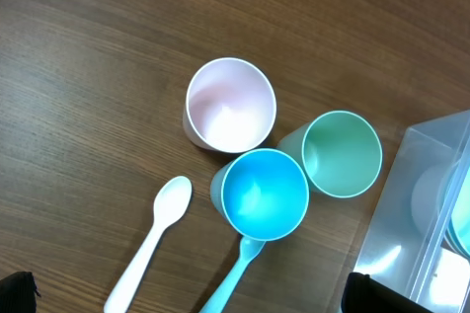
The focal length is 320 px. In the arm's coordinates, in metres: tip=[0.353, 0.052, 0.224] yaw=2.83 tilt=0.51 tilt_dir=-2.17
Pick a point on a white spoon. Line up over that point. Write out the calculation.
White spoon: at (174, 195)
Going straight down, the gripper lands at: (153, 215)
Error right in the picture: about 0.020 m
Error up in the picture: about 0.021 m
Picture right, in the arm's axes = (cos(yaw), sin(yaw)) = (cos(2.83), sin(2.83)) = (-0.952, 0.307)
Picture up, in the arm's axes = (-sin(yaw), cos(yaw)) = (-0.307, -0.952)
Move = error right * picture right + error up * picture up = 0.020 * (-0.952, 0.307) + 0.021 * (-0.307, -0.952) = (-0.025, -0.014) m
New position = tip + move = (0.353, 0.052) + (-0.025, -0.014) = (0.328, 0.038) m
Distance to move = sqrt((-0.025)^2 + (-0.014)^2) = 0.029 m
Lined up already (within 0.02 m)? 0.029 >= 0.02, so no
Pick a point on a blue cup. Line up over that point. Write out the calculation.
Blue cup: at (260, 187)
Going straight down, the gripper lands at: (153, 215)
Error right in the picture: about 0.109 m
Error up in the picture: about 0.030 m
Picture right, in the arm's axes = (cos(yaw), sin(yaw)) = (cos(2.83), sin(2.83)) = (-0.952, 0.307)
Picture up, in the arm's axes = (-sin(yaw), cos(yaw)) = (-0.307, -0.952)
Move = error right * picture right + error up * picture up = 0.109 * (-0.952, 0.307) + 0.030 * (-0.307, -0.952) = (-0.113, 0.005) m
New position = tip + move = (0.353, 0.052) + (-0.113, 0.005) = (0.240, 0.057) m
Distance to move = sqrt((-0.113)^2 + 0.005^2) = 0.113 m
Lined up already (within 0.02 m)? 0.113 >= 0.02, so no
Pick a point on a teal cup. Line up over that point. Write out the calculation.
Teal cup: at (334, 145)
Going straight down, the gripper lands at: (153, 215)
Error right in the picture: about 0.185 m
Error up in the picture: about 0.074 m
Picture right, in the arm's axes = (cos(yaw), sin(yaw)) = (cos(2.83), sin(2.83)) = (-0.952, 0.307)
Picture up, in the arm's axes = (-sin(yaw), cos(yaw)) = (-0.307, -0.952)
Move = error right * picture right + error up * picture up = 0.185 * (-0.952, 0.307) + 0.074 * (-0.307, -0.952) = (-0.199, -0.014) m
New position = tip + move = (0.353, 0.052) + (-0.199, -0.014) = (0.154, 0.038) m
Distance to move = sqrt((-0.199)^2 + (-0.014)^2) = 0.199 m
Lined up already (within 0.02 m)? 0.199 >= 0.02, so no
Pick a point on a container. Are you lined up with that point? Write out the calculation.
Container: at (409, 259)
Going straight down, the gripper lands at: (153, 215)
Error right in the picture: about 0.232 m
Error up in the picture: about -0.035 m
Picture right, in the arm's axes = (cos(yaw), sin(yaw)) = (cos(2.83), sin(2.83)) = (-0.952, 0.307)
Picture up, in the arm's axes = (-sin(yaw), cos(yaw)) = (-0.307, -0.952)
Move = error right * picture right + error up * picture up = 0.232 * (-0.952, 0.307) + (-0.035) * (-0.307, -0.952) = (-0.210, 0.105) m
New position = tip + move = (0.353, 0.052) + (-0.210, 0.105) = (0.143, 0.157) m
Distance to move = sqrt((-0.210)^2 + 0.105^2) = 0.235 m
Lined up (within 0.02 m)? 0.235 >= 0.02, so no
